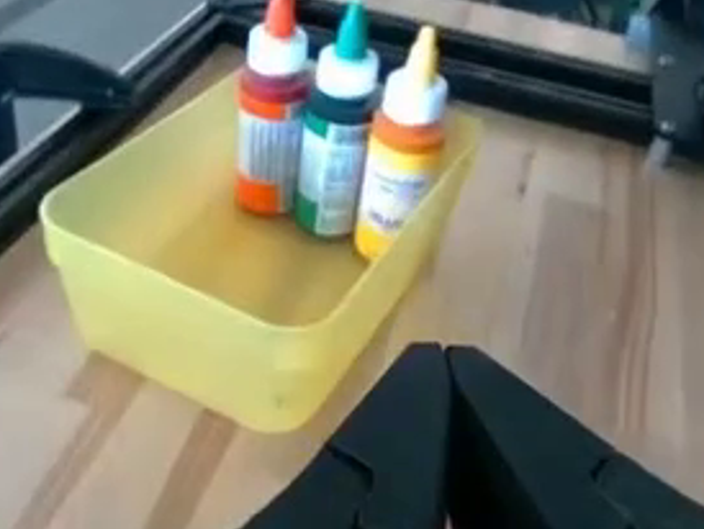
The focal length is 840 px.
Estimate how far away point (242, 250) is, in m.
0.418
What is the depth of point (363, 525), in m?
0.061
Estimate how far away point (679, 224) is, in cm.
49.3
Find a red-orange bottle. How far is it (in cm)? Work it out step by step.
Location: (273, 96)
Edges: (239, 97), (303, 100)
Apparent size = √((303 - 239)² + (100 - 97)²) = 64 px
Actual size ≈ 3.2 cm
Distance = focal length · actual size / apparent size = 840 · 3.2 / 64 = 42.0 cm
